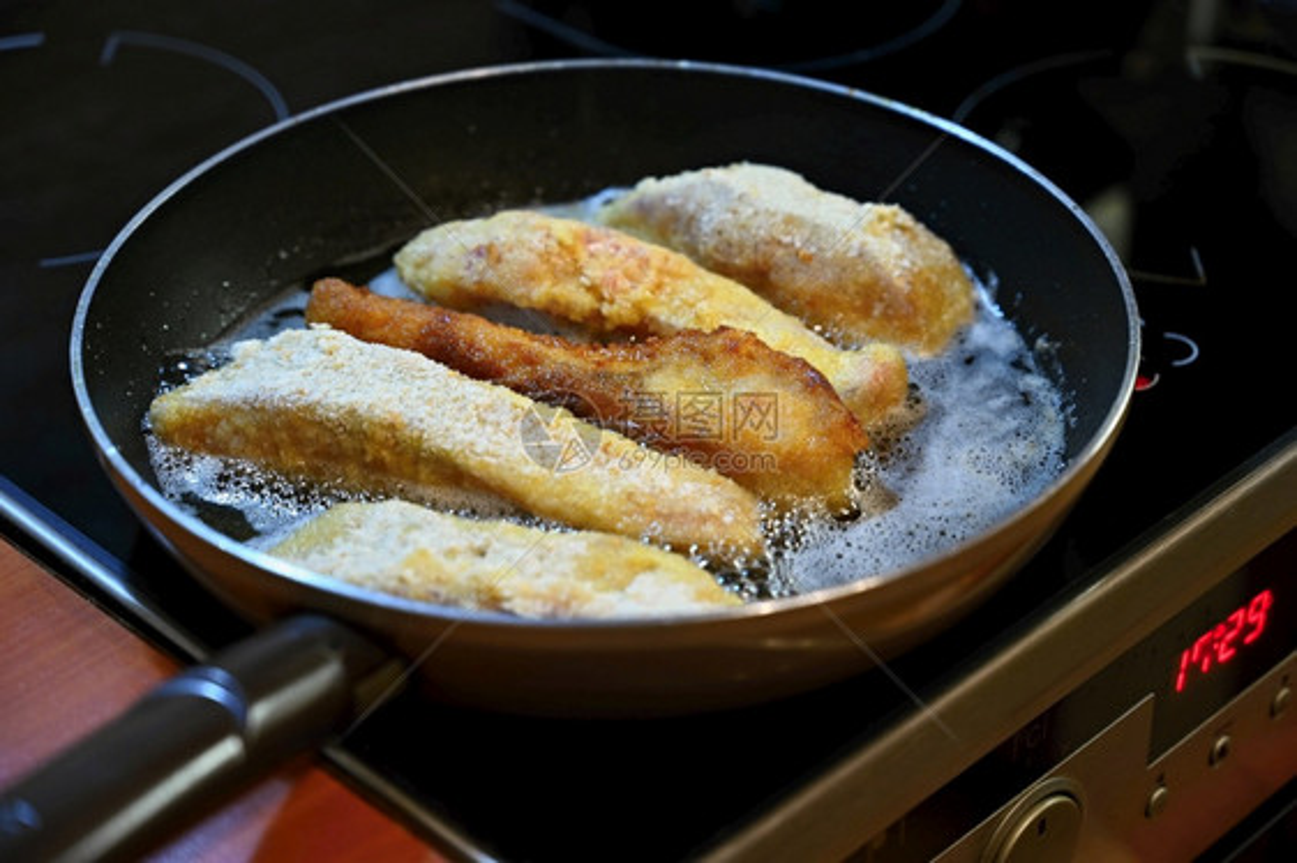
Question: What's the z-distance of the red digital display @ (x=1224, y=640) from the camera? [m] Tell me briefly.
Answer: Approximately 0.587 m.

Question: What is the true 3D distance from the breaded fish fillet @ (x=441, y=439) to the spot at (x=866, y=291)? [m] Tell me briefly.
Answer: Around 0.143 m.

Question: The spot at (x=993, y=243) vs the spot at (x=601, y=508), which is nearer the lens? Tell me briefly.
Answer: The spot at (x=601, y=508), it seems.

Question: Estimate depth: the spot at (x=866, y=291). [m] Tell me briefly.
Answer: The spot at (x=866, y=291) sits about 0.635 m away.

